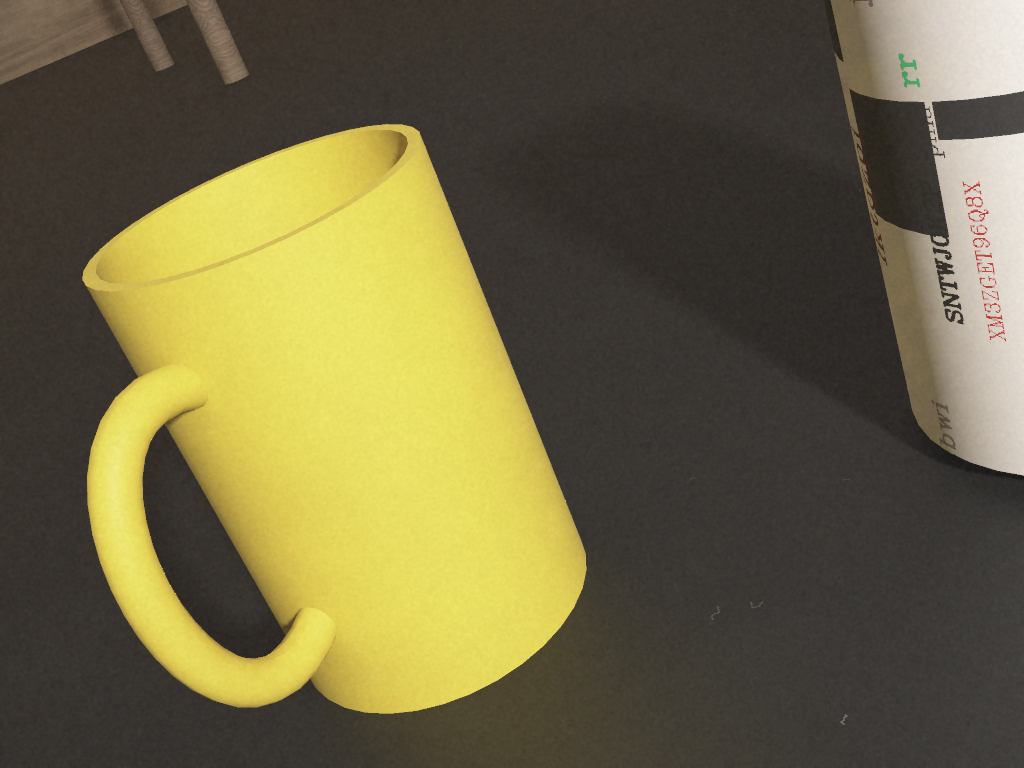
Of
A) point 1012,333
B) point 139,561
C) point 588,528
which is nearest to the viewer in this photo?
point 139,561

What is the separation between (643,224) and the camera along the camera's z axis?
471 mm

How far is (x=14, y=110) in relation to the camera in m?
1.738

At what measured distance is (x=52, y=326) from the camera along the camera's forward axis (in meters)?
0.643

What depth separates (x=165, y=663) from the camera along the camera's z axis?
0.220 m

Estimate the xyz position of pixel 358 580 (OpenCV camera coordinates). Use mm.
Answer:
(-33, 42, 246)

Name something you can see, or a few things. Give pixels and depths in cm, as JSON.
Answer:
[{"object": "mug", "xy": [331, 432], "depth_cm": 22.9}]

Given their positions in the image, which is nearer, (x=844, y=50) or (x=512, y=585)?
(x=844, y=50)

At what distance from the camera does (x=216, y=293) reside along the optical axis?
8.43 inches

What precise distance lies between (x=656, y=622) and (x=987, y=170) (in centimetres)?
11.9

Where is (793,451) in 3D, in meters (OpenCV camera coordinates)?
(0.074, 0.018, 0.299)

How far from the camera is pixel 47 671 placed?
1.090 feet

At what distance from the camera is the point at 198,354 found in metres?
0.222

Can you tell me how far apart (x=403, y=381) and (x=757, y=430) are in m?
0.122

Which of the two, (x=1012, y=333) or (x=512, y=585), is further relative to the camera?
(x=512, y=585)

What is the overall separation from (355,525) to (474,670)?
0.048 metres

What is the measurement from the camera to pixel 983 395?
247mm

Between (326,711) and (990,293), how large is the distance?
6.93 inches
